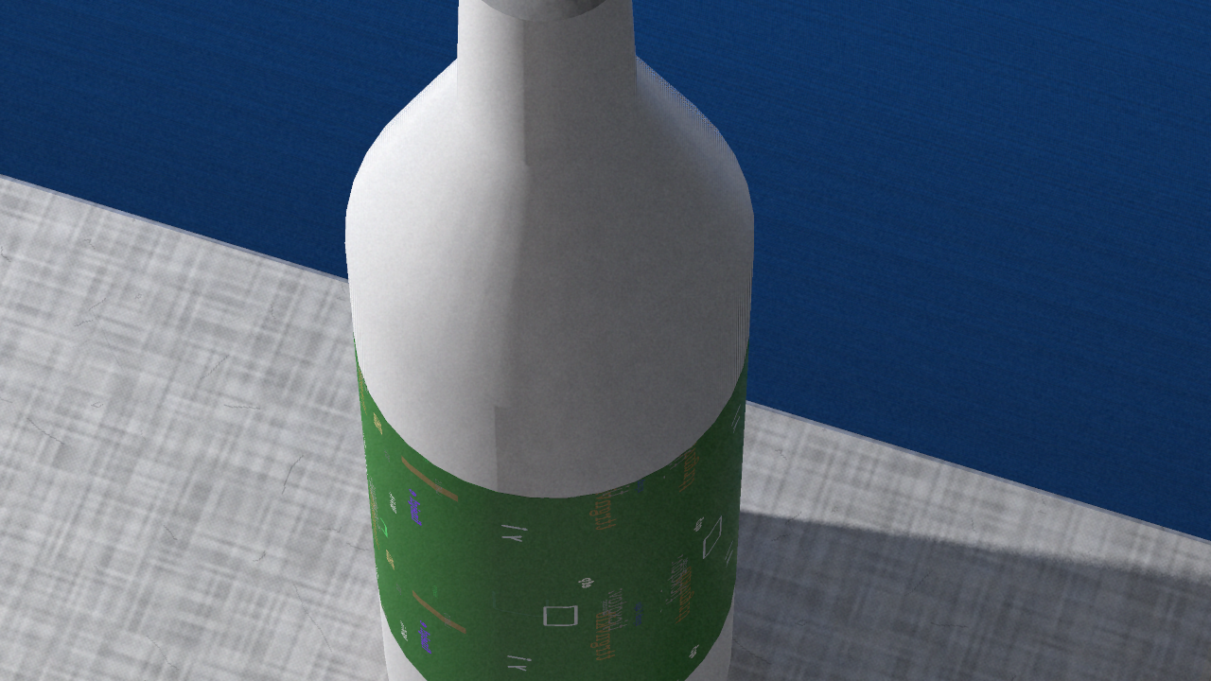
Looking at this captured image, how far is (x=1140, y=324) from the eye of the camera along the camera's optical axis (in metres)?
1.74

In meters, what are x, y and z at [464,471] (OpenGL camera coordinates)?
(-0.027, -0.025, -0.923)

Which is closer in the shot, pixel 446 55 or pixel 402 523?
pixel 402 523

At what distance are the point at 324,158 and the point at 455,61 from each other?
95.8 centimetres

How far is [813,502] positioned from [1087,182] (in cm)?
59.1

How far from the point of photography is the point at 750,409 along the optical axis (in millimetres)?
1102

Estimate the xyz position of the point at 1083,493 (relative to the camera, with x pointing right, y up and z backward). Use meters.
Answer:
(0.181, -0.058, -1.862)

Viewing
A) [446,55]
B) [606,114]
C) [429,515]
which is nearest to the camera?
[606,114]

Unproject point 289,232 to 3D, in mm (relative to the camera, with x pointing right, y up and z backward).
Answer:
(-122, 42, -1895)

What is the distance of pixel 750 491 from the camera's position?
109.2 cm

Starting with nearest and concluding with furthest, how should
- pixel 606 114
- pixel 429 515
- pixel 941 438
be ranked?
pixel 606 114 < pixel 429 515 < pixel 941 438

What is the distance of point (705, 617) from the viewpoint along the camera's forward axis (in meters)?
1.01

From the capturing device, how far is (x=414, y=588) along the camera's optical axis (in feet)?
3.25

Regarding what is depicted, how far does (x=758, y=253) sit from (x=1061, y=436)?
0.14 metres

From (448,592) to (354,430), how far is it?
0.422ft

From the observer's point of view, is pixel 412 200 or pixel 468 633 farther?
pixel 468 633

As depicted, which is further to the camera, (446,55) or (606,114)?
(446,55)

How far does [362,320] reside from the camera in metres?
0.91

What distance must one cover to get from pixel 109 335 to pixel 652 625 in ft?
0.59

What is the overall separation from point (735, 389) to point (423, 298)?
78 mm

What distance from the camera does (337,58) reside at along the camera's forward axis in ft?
5.78

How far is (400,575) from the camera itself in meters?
0.99

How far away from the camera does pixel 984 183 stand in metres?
1.69
